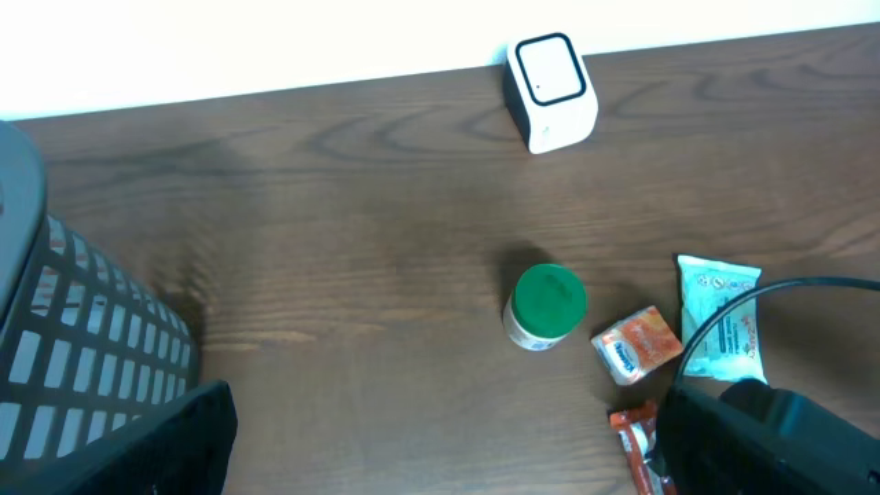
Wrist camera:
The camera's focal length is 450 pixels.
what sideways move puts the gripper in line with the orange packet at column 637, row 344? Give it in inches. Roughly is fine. Looks like 8 in right.
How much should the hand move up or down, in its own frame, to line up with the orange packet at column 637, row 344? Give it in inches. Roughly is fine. It's 8 in down in the gripper's frame.
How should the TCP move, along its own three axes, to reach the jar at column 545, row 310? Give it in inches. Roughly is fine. Move the gripper 4 in right, 6 in down and 11 in forward.
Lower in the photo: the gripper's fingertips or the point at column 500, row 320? The gripper's fingertips are lower in the photo.
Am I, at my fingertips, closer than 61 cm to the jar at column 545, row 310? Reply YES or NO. YES
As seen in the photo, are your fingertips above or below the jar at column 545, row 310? In the photo, the fingertips are below the jar at column 545, row 310.
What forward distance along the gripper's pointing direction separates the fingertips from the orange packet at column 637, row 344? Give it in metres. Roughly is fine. Still 0.29 m.
